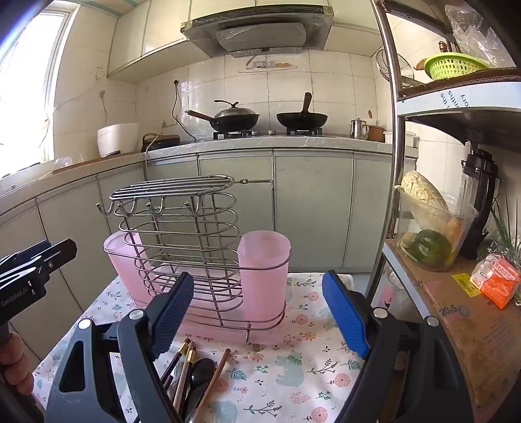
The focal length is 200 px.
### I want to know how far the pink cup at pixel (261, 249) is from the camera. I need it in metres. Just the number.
0.225

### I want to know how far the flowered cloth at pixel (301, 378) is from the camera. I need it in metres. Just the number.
0.204

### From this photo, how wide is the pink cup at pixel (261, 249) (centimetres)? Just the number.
5.2

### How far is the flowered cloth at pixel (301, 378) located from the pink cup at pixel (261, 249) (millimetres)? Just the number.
188

